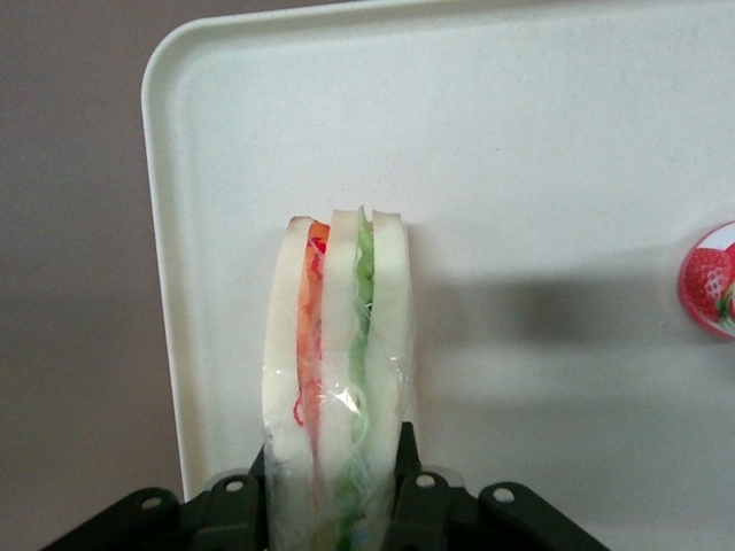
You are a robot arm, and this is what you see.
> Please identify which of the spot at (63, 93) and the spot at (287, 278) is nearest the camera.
the spot at (287, 278)
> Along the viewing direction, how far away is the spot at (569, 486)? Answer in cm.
20.8 centimeters
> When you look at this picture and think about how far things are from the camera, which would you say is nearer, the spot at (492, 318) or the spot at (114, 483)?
the spot at (492, 318)
